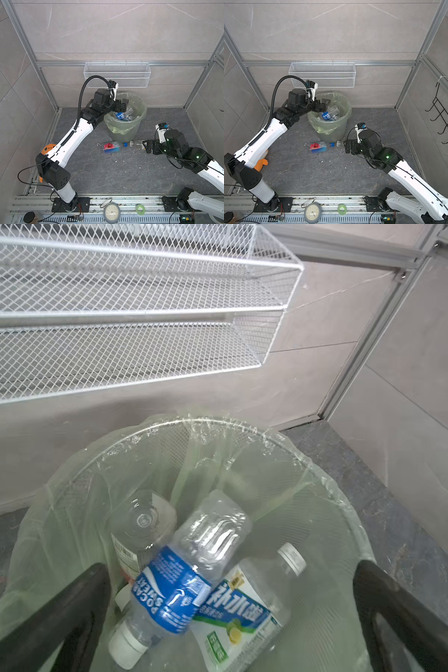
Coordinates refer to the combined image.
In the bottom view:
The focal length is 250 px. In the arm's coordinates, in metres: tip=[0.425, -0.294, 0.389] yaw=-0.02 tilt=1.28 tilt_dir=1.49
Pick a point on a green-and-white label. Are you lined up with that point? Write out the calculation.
Green-and-white label: at (239, 614)
Spot straight below the gripper: (190, 660)
Error right in the picture ≈ 0.038 m
Error up in the picture ≈ 0.027 m
Picture right, in the arm's axes = (cos(yaw), sin(yaw)) = (cos(-0.02), sin(-0.02)) = (1.000, -0.020)
Picture up, in the arm's axes = (-sin(yaw), cos(yaw)) = (0.020, 1.000)
Move = error right × picture right + error up × picture up = 0.038 × (1.000, -0.020) + 0.027 × (0.020, 1.000) = (0.039, 0.026) m
Goal = tip + move = (0.425, -0.294) + (0.039, 0.026) = (0.464, -0.268) m
Distance to move = √(0.039² + 0.026²) = 0.047 m
Lined up (within 0.02 m)? 0.047 ≥ 0.02, so no
